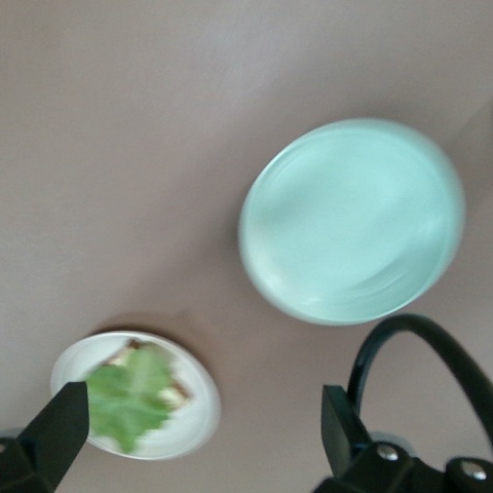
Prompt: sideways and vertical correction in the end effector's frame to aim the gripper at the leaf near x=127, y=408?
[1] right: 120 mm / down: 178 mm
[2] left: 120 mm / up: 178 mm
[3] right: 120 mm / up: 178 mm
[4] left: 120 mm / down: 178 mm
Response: 4

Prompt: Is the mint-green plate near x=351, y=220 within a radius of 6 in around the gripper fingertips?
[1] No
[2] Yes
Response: 1

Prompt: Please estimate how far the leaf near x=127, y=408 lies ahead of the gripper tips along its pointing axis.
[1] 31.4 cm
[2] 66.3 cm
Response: 1

